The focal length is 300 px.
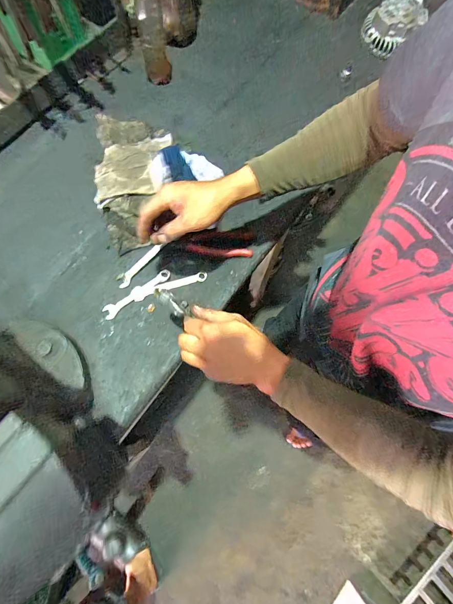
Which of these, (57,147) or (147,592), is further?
(147,592)

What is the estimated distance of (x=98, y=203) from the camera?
0.60 meters

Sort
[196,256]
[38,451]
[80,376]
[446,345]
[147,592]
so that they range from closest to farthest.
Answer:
[446,345] < [38,451] < [80,376] < [196,256] < [147,592]

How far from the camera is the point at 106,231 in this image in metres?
0.61

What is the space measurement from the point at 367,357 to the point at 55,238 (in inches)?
24.11

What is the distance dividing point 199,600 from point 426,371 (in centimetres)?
145.5

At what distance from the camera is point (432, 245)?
233mm

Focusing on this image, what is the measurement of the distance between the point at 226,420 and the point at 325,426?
1092 millimetres

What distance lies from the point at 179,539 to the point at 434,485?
4.130ft

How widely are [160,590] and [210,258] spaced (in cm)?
131.9

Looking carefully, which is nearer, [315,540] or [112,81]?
[112,81]

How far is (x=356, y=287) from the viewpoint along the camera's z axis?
13.22 inches

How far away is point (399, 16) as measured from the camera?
69.9cm

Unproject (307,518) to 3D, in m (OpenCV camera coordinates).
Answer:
(0.342, 0.916, 1.258)

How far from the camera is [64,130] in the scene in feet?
2.24

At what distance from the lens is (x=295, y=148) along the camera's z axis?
41.1 centimetres

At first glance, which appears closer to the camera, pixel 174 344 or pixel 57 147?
pixel 174 344

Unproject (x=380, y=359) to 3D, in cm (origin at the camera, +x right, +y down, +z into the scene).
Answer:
(18.3, 6.8, 35.2)

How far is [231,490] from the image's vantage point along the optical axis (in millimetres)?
1270

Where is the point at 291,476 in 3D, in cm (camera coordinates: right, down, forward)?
(28.4, 75.7, 129.6)

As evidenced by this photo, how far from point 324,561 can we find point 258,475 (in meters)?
0.41

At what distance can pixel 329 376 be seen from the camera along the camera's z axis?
38.2cm

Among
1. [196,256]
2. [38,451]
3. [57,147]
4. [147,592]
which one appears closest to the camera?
[38,451]
